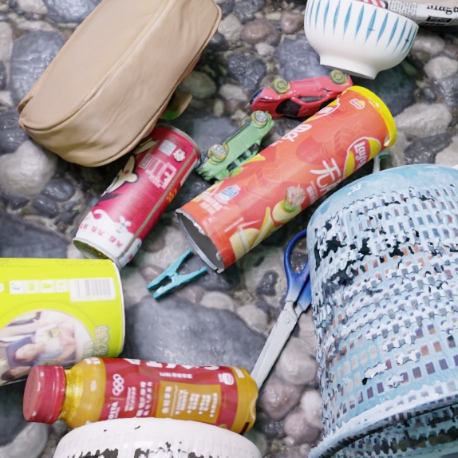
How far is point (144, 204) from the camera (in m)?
0.632
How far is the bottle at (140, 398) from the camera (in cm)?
56.7
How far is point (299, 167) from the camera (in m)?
0.647
